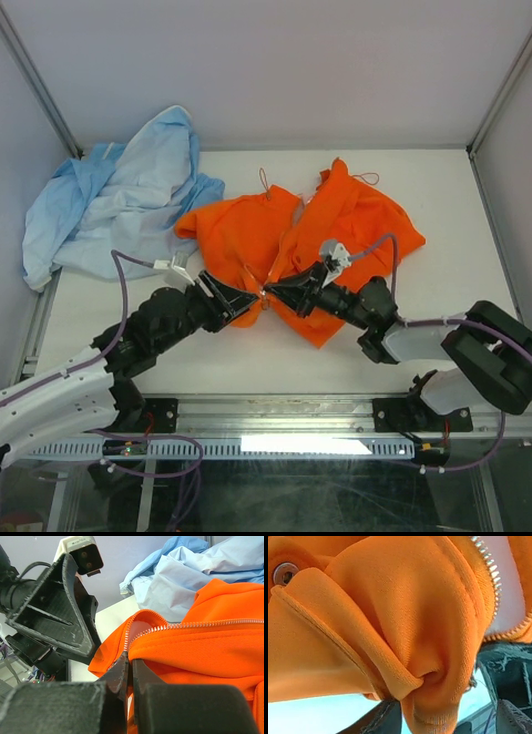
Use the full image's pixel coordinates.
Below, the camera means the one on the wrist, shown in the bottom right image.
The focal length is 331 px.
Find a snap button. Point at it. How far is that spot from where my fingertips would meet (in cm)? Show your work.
Where the fingertips would meet: pixel (447, 706), depth: about 14.9 cm
Snap button: pixel (285, 572), depth: about 16.6 cm
Ahead = object depth - fingertip depth = 16.6 - 14.9 = 1.7 cm
Right of the fingertips: about -8.2 cm
Down from the fingertips: about -6.6 cm
Straight-line distance = sqrt(ahead^2 + right^2 + down^2) = sqrt(1.7^2 + (-8.2)^2 + (-6.6)^2) = 10.7 cm
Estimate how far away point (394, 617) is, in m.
0.14
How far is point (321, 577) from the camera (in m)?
0.13
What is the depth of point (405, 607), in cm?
13.7
